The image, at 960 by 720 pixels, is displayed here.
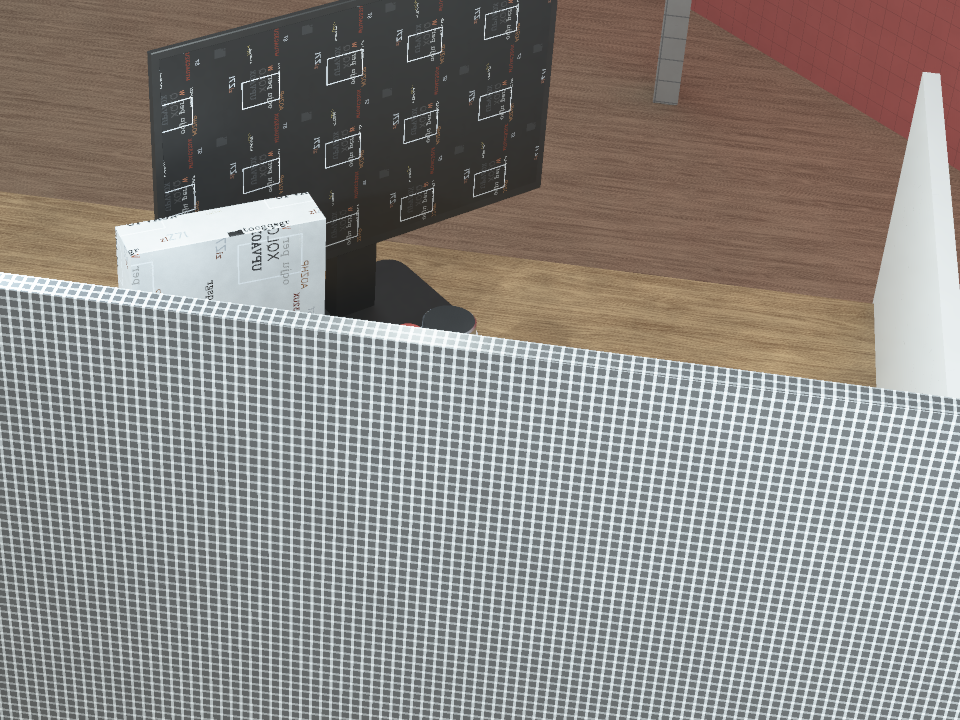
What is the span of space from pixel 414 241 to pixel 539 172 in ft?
5.871

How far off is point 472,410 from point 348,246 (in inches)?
34.36

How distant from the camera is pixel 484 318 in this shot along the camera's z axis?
2442 mm

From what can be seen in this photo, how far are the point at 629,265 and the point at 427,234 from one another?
432mm

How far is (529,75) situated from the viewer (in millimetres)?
2367

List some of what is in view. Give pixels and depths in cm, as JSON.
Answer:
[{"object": "monitor", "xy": [358, 126], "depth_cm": 224.7}]

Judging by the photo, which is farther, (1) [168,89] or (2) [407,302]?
(2) [407,302]

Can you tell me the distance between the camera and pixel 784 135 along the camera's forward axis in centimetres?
469.3

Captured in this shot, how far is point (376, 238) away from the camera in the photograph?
2.358m

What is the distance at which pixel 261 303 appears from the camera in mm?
2120

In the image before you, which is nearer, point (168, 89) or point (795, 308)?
point (168, 89)

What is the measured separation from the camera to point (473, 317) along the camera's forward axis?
7.363 ft

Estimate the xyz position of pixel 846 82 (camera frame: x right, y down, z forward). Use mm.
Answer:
(875, -662, 4813)

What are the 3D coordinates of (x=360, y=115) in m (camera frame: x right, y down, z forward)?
(-0.133, -0.272, 2.240)

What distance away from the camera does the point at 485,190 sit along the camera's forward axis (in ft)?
7.958

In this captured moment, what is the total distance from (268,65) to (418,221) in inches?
13.17

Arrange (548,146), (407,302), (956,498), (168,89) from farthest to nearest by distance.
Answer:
(548,146) > (407,302) > (168,89) > (956,498)

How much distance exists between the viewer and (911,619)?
1.555 m
